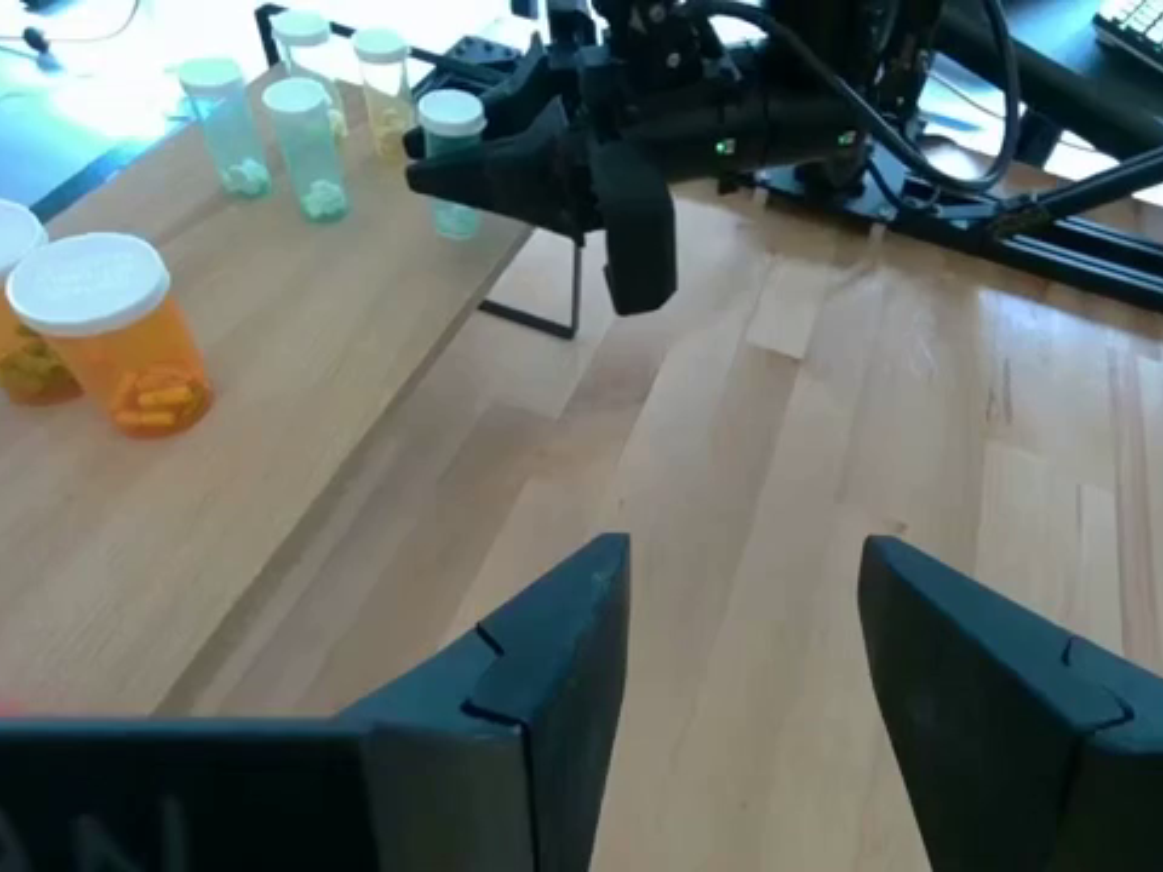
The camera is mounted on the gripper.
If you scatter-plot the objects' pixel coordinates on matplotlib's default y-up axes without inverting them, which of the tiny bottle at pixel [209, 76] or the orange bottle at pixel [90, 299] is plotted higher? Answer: the orange bottle
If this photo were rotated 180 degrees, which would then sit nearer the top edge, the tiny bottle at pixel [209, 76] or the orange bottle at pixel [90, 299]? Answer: the orange bottle
